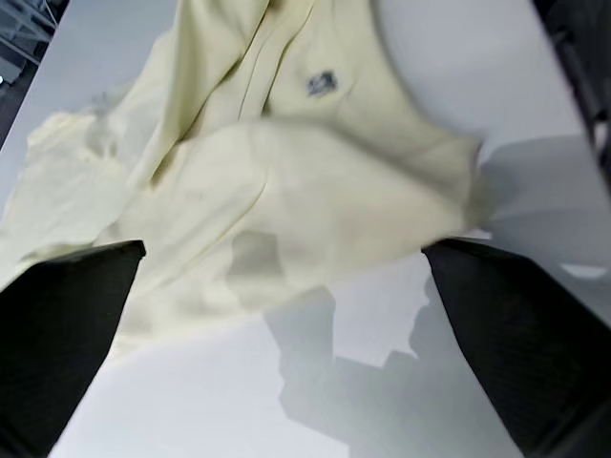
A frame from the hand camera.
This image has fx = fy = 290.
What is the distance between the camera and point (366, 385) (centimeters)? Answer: about 11.0 cm
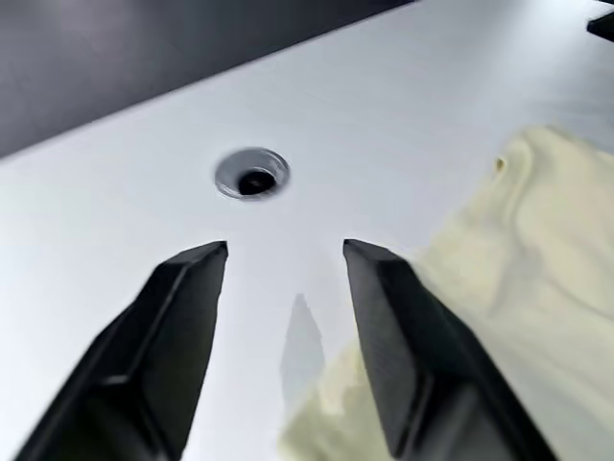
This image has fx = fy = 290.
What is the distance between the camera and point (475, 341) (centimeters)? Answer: about 5.9 cm
